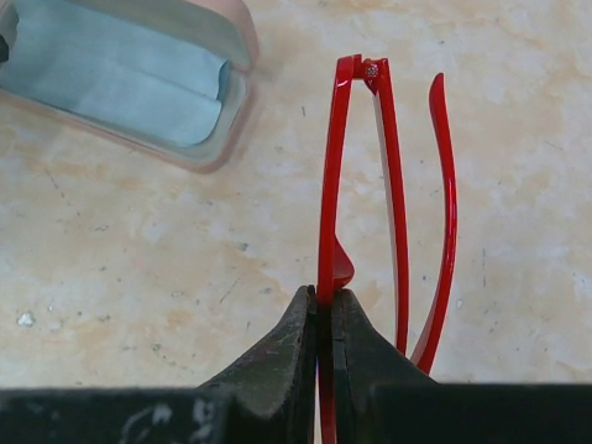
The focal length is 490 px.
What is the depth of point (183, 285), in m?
0.286
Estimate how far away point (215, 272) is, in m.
0.290
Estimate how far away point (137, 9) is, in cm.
26.8
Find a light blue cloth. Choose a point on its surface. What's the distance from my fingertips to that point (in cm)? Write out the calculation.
Where the fingertips would meet: at (328, 298), depth ≈ 14.9 cm
Light blue cloth: at (92, 64), depth ≈ 30.9 cm
Ahead = object depth − fingertip depth = 30.9 − 14.9 = 16.0 cm
Right of the fingertips ≈ -15.6 cm
Down from the fingertips ≈ -12.8 cm
Straight-line distance = √(ahead² + right² + down²) = √(16.0² + (-15.6)² + (-12.8)²) = 25.8 cm
